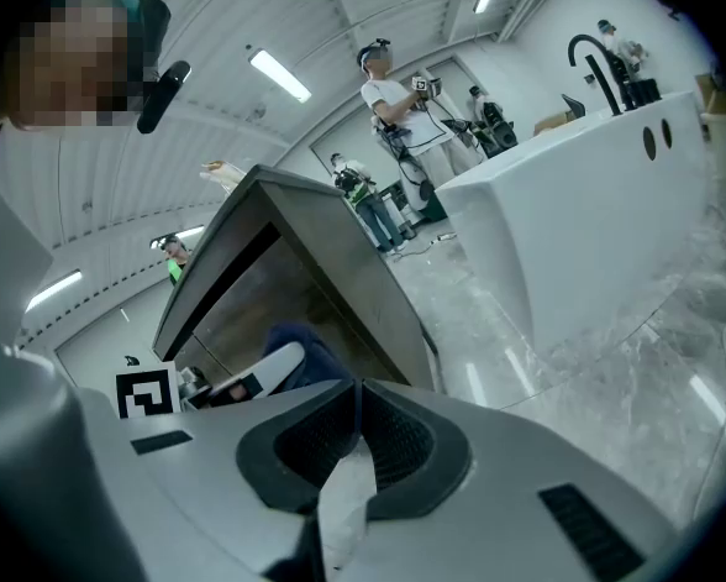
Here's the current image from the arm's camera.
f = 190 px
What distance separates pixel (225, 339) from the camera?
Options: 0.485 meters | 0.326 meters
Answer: 0.326 meters
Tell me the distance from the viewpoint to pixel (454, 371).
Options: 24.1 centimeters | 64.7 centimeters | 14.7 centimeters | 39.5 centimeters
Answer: 64.7 centimeters
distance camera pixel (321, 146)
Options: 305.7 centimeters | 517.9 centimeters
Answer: 305.7 centimeters
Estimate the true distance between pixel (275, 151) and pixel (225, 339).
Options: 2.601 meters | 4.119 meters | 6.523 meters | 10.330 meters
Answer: 4.119 meters
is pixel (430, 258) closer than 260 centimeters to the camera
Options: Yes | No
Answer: Yes
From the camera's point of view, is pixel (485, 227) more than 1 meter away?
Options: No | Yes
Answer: No
